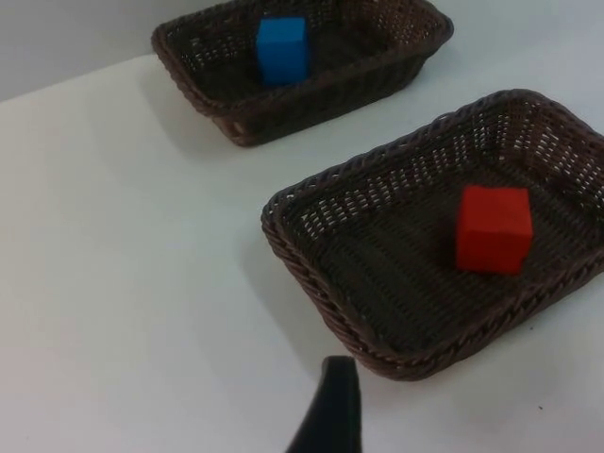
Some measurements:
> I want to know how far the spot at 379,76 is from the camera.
About 0.601 metres.
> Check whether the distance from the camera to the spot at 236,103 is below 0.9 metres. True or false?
True
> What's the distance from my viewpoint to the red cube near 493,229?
Somewhere near 0.433 metres.
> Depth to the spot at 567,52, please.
Maybe 0.686 metres.
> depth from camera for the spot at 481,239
Maybe 0.440 metres.
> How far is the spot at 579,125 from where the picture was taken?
The camera is 0.503 metres from the spot at 579,125.
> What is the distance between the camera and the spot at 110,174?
Around 0.590 metres.
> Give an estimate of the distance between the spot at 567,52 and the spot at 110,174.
Best guess: 0.536 metres.
